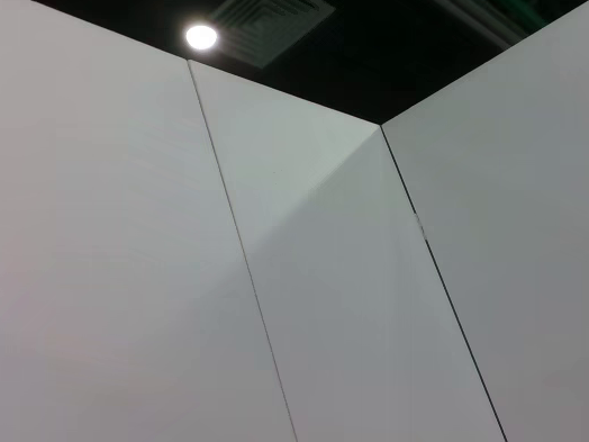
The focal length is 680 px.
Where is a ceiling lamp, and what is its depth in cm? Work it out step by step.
Location: (200, 36)
Endpoints: (186, 37), (217, 37)
Size in the image = 217 - 186 = 31 px
Actual size ~ 13.6 cm
Depth = focal length * actual size / size in the image = 680 * 13.6 / 31 = 298.3 cm
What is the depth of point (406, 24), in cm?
355.6
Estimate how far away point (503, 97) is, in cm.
95.7
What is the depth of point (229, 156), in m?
0.719
